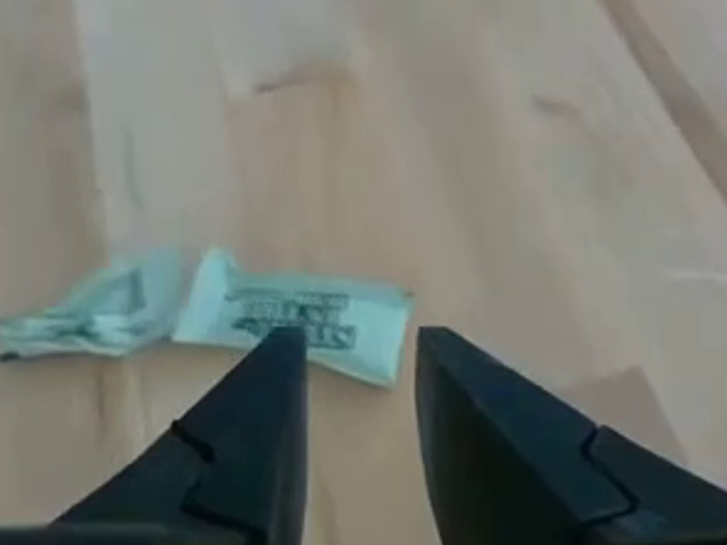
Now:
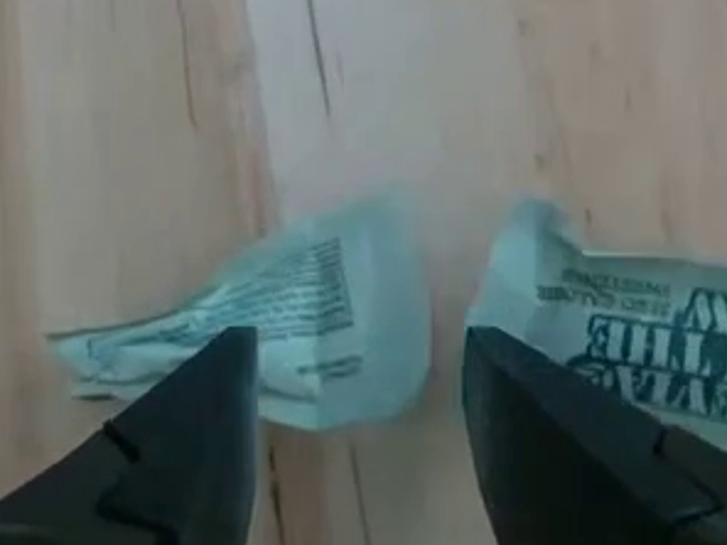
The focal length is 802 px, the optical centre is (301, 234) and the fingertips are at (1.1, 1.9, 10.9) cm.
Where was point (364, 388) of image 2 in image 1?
[148, 336]
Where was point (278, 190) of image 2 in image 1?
[110, 250]
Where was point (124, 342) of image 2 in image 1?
[25, 323]
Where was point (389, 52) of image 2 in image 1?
[172, 183]
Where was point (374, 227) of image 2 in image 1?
[158, 263]
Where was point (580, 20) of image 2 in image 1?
[267, 169]
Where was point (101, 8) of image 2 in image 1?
[16, 165]
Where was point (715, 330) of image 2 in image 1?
[304, 304]
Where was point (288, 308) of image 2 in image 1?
[113, 301]
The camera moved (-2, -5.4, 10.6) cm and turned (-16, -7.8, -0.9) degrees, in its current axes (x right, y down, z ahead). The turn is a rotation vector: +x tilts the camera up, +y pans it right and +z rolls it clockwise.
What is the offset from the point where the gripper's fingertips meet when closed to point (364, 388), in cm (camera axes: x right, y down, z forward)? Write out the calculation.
Match in image 1: (148, 336)
Lens distortion: small
With the camera's turn undone = (148, 336) rotated by (16, 7.8, 0.9) degrees = (259, 109)
Disparity in y = 109 − 388 = -279 px
Pixels from centre = 109 − 234 = -125 px
Depth = (focal length × move down − pixels from centre × move ahead) / disparity = (802 × (-5.4) − (-125) × 10.6) / (-279) = (-4330.8 − (-1325)) / (-279) = -3005.8 / (-279) = 10.8 cm
Right of the camera = (x − centre x) × depth / focal length = (364 − 301) × 10.8 / 802 = 0.8 cm
Down from the camera = (y − centre y) × depth / focal length = (388 − 234) × 10.8 / 802 = 2.1 cm
From the fingertips = (right, down, depth) − fingertips = (0.8, 2.1, 10.8) − (1.1, 1.9, 10.9) = (-0.3, 0.2, -0.1) cm
If I closed now, would that point be between the fingertips? yes
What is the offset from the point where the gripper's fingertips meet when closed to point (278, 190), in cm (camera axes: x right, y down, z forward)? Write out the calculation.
Match in image 1: (110, 250)
Lens distortion: small
With the camera's turn undone = (110, 250) rotated by (16, 7.8, 0.9) degrees = (220, 21)
Disparity in y = 21 − 190 = -169 px
Pixels from centre = 21 − 234 = -213 px
Depth = (focal length × move down − pixels from centre × move ahead) / disparity = (802 × (-5.4) − (-213) × 10.6) / (-169) = (-4330.8 − (-2257.8)) / (-169) = -2073 / (-169) = 12.3 cm
Right of the camera = (x − centre x) × depth / focal length = (278 − 301) × 12.3 / 802 = -0.4 cm
Down from the camera = (y − centre y) × depth / focal length = (190 − 234) × 12.3 / 802 = -0.7 cm
From the fingertips = (right, down, depth) − fingertips = (-0.4, -0.7, 12.3) − (1.1, 1.9, 10.9) = (-1.5, -2.6, 1.4) cm
If I closed now, would that point be between the fingertips? no
